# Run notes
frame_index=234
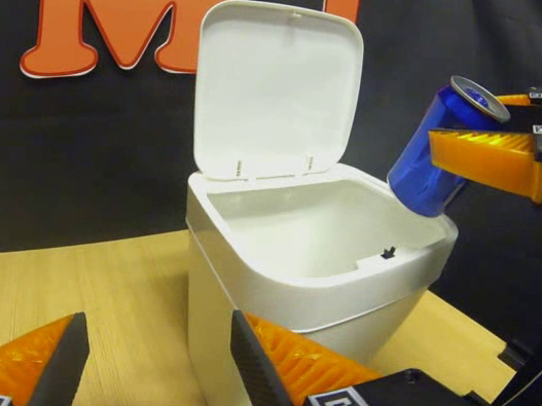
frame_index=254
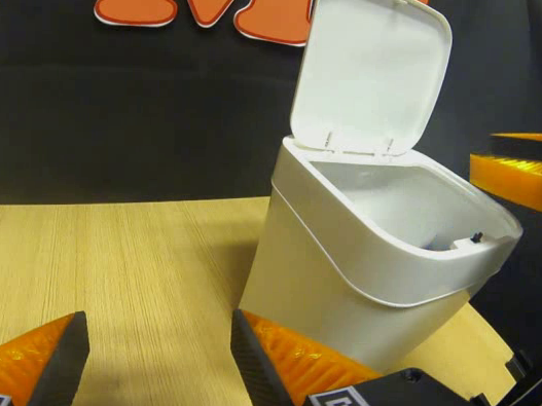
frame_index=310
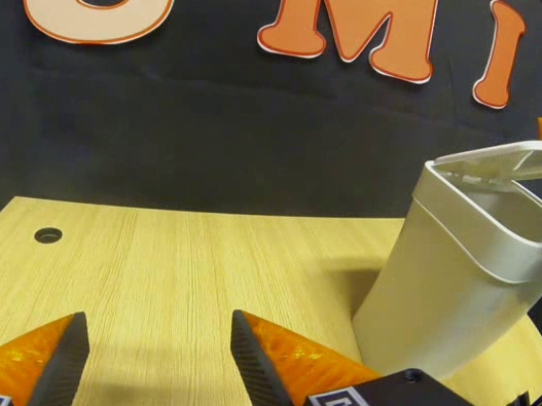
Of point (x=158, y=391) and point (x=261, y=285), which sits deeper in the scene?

point (x=261, y=285)

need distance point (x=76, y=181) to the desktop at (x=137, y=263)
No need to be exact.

0.24 meters

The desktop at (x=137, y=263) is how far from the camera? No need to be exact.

0.53 meters

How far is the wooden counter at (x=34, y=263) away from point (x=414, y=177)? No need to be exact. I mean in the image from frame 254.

0.59 meters

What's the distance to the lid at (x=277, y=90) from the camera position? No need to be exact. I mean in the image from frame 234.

0.33 meters

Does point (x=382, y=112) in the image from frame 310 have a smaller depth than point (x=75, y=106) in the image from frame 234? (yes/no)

no

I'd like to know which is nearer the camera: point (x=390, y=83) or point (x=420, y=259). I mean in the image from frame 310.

point (x=420, y=259)

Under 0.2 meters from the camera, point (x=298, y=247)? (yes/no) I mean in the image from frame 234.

no

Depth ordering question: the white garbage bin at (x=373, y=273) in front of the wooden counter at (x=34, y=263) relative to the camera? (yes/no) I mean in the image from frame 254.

yes

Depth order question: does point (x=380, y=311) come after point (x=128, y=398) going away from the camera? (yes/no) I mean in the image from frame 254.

no

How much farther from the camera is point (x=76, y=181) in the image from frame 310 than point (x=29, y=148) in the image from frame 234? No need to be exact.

0.15 meters

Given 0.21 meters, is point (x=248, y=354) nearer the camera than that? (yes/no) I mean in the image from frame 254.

yes

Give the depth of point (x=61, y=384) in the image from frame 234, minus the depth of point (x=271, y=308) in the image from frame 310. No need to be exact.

-0.44 meters

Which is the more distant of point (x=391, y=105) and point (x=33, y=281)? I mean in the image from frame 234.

point (x=391, y=105)

